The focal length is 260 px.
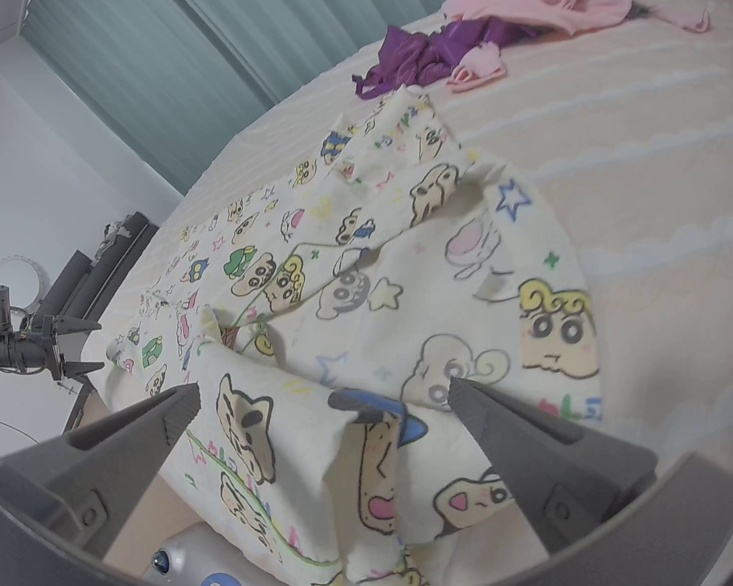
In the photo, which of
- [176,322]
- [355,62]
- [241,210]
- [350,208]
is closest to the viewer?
[350,208]

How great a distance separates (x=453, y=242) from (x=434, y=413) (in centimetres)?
9.6

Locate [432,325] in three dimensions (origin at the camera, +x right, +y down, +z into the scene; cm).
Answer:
(3.2, 1.6, 13.0)

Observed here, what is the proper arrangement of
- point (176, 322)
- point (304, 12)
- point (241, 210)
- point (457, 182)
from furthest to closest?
1. point (304, 12)
2. point (241, 210)
3. point (176, 322)
4. point (457, 182)

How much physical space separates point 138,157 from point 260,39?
1675mm

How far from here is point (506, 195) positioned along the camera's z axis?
0.143 m

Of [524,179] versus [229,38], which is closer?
[524,179]

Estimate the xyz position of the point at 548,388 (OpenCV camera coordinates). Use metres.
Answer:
(0.071, 0.038, 0.093)

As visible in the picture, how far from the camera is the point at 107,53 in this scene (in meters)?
0.815

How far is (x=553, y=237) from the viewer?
0.396ft

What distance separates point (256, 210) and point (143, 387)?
0.916 feet

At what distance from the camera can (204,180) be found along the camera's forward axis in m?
0.901

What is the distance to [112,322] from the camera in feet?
1.666

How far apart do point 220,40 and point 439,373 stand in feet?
6.292

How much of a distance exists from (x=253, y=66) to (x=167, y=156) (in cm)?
120.4

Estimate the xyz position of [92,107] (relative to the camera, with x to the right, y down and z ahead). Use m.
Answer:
(-2.322, -1.554, 1.149)

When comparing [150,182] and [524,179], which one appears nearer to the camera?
[524,179]

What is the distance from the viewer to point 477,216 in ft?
0.506

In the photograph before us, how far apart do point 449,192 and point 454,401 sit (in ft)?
0.389

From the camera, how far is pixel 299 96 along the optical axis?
2.767 ft

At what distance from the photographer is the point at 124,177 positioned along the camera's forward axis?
1.596m

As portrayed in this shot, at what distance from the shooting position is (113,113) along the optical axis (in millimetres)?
1245

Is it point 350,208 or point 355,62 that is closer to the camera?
point 350,208
